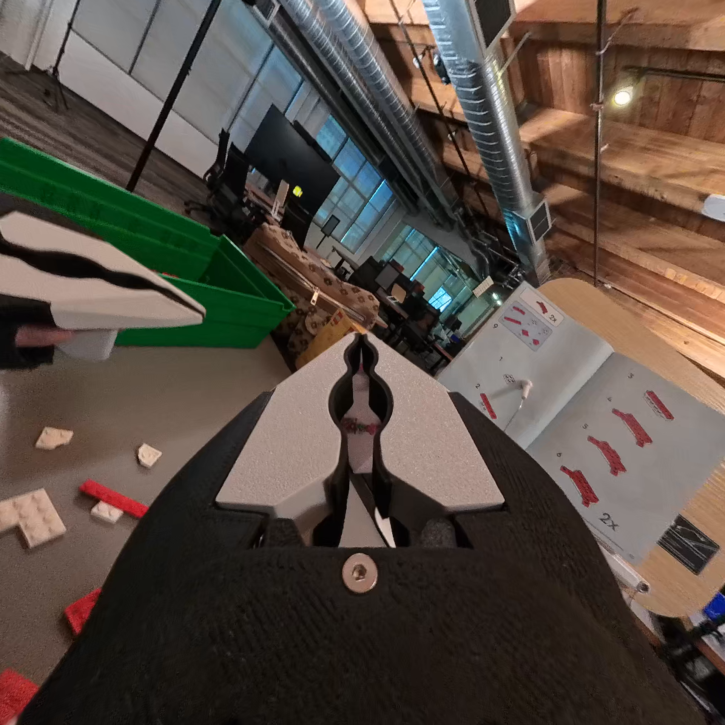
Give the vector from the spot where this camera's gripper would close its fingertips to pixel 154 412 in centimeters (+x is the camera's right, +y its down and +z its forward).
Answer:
(-20.2, 6.2, 14.3)

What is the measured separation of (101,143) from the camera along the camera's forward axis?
3.600 m

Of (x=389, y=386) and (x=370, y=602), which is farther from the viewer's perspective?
(x=389, y=386)

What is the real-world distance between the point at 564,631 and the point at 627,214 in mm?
5287

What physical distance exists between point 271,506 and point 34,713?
38mm

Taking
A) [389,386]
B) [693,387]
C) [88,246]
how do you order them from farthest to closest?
[693,387] > [88,246] > [389,386]

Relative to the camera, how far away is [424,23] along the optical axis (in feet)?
10.299

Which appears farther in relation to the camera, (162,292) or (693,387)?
(693,387)

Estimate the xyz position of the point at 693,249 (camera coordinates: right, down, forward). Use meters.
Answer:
(3.625, -1.236, 3.335)

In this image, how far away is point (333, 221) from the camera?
15.534 feet

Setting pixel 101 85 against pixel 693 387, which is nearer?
pixel 693 387

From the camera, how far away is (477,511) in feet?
0.209

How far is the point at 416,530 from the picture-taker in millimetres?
72

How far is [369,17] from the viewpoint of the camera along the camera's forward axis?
12.142 feet

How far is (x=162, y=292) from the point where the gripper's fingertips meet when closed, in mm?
119

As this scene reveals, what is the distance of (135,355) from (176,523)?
0.351 meters

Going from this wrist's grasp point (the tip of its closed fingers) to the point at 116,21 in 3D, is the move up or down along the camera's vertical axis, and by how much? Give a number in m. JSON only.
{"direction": "up", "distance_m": 4.807}

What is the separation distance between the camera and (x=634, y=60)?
7.834 ft

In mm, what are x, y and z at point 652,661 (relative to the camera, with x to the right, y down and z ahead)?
(42, 43, 44)

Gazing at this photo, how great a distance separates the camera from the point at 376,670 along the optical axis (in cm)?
4.1

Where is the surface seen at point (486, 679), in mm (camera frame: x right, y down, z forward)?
(16, 41, 40)

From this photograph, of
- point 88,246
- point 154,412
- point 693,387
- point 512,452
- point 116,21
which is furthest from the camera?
point 116,21

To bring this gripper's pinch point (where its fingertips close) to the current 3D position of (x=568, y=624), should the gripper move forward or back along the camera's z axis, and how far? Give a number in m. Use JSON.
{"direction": "back", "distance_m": 0.109}

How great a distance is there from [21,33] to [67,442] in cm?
679.0

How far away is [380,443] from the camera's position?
0.078 meters

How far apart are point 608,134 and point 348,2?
318.3 centimetres

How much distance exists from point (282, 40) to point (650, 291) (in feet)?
22.567
